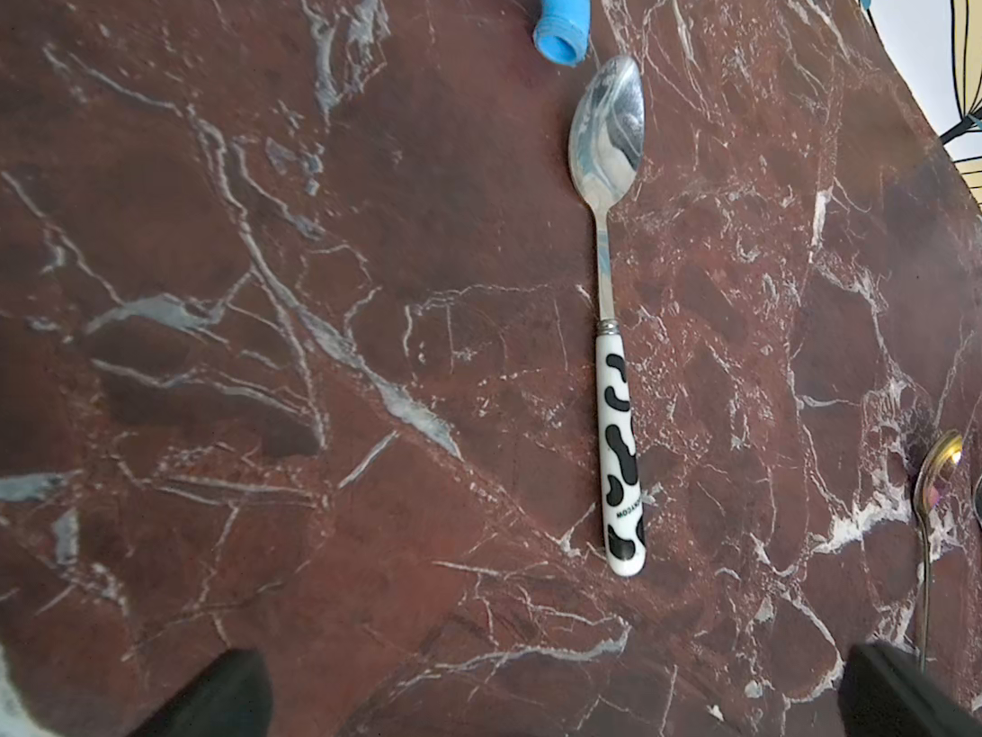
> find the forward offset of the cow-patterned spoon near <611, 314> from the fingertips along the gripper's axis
149 mm
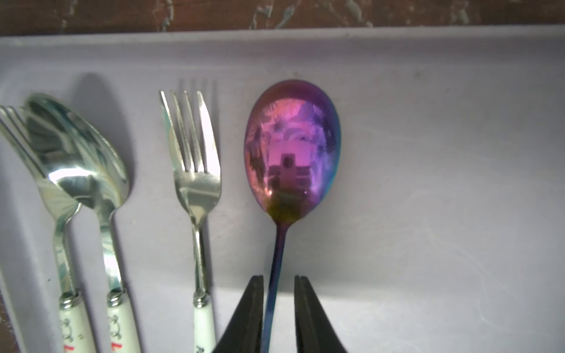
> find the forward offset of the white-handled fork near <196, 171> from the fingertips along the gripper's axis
24 mm
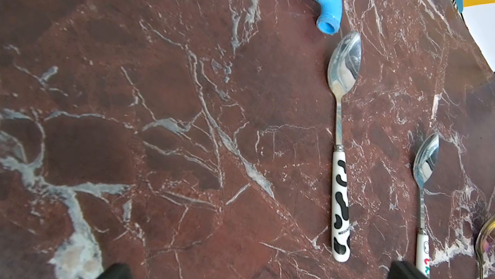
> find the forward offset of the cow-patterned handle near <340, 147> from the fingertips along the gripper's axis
137 mm
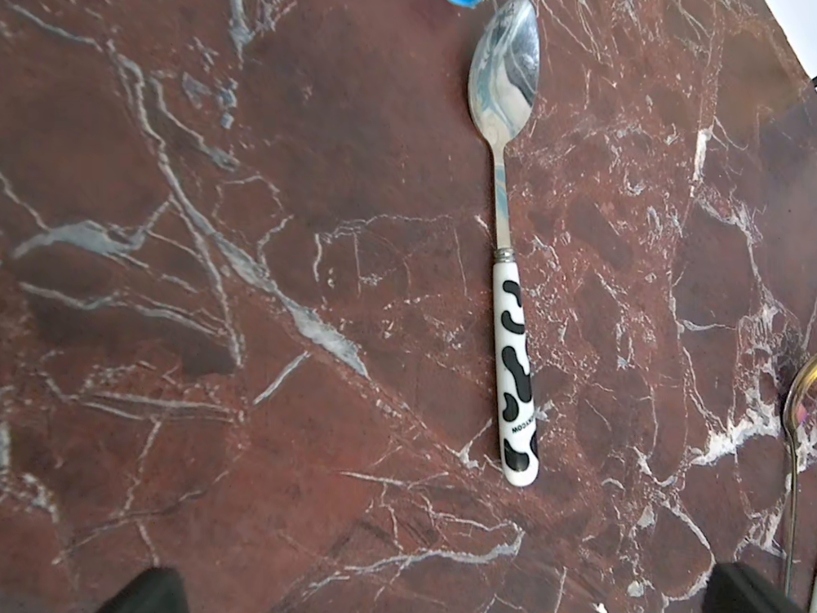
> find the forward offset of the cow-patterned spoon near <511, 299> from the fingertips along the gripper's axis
130 mm
